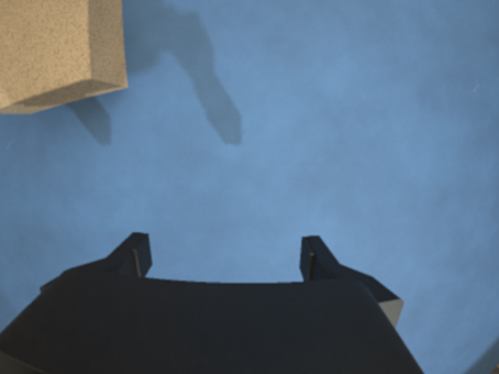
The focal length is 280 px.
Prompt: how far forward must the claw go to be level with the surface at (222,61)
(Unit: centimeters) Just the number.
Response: 6.3

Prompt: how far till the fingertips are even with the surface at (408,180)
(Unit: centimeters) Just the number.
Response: 6.2

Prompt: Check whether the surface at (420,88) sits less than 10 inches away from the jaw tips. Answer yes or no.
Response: Yes

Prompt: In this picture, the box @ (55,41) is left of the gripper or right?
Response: left

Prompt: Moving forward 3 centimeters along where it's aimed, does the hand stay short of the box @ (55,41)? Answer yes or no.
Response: No

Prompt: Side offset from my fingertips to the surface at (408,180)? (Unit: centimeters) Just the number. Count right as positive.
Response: +13.4

